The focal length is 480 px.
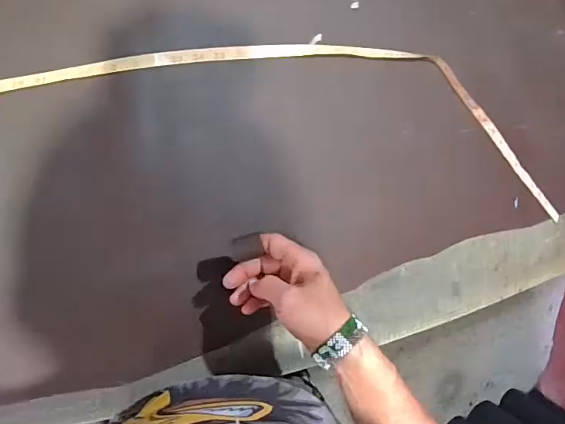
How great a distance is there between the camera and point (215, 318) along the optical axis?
1.753 ft

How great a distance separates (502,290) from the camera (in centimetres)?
71.3

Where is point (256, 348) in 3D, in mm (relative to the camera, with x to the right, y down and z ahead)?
(-29, 163, 557)

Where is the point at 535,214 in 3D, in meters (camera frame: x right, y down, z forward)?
(0.437, -0.006, 0.733)

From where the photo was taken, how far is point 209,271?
1.729 feet

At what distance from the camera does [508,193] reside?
0.70 metres

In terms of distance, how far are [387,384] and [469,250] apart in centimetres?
34.1

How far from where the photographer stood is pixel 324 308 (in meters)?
0.42

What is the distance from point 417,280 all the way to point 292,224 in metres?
0.21

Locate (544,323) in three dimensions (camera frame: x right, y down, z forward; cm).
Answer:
(128.2, 48.0, 198.8)

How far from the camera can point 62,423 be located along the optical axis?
0.48m

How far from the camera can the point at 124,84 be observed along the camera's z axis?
19.48 inches

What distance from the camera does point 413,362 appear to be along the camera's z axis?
164.2cm

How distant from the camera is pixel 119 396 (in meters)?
0.49
